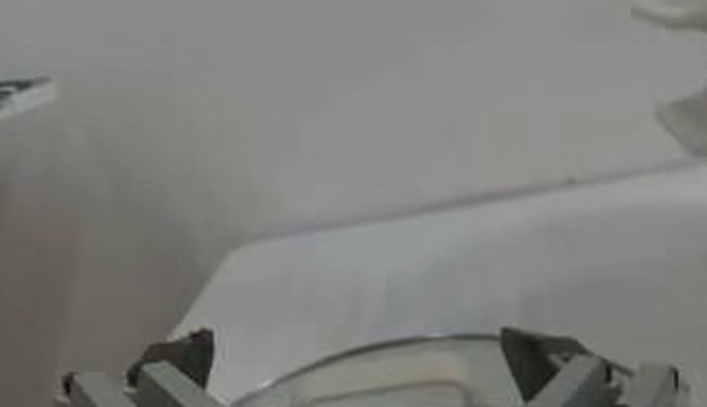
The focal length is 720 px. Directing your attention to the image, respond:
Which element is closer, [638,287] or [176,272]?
[638,287]

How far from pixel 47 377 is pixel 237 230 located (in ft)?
1.048

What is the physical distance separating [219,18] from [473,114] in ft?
0.870

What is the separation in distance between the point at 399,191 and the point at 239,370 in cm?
29.4

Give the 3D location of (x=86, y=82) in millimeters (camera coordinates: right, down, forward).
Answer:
(-280, -127, 739)

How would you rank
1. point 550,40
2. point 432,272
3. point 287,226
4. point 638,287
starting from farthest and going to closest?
point 287,226 → point 550,40 → point 432,272 → point 638,287

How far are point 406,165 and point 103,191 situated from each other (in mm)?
329

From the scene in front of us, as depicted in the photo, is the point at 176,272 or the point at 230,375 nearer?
the point at 230,375

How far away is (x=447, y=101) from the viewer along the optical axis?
0.699 m

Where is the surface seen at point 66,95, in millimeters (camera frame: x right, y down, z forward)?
(-304, -115, 746)

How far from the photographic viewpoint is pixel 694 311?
1.453 ft

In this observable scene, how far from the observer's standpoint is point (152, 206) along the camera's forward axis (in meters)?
0.773

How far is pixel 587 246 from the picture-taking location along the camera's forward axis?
0.569m

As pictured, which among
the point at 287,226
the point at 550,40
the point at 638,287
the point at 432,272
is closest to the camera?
the point at 638,287

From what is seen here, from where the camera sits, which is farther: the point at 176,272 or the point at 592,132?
the point at 176,272

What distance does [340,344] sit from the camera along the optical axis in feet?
1.655

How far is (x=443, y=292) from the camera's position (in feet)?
1.785

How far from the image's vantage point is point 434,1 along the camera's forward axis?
26.45 inches

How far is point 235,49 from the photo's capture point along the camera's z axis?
708 mm

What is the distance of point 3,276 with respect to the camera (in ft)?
2.706

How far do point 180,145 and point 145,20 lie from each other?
0.431 ft

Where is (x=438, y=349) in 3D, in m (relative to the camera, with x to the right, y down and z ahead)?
(0.054, 0.093, 0.469)

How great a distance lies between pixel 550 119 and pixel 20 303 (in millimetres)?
626
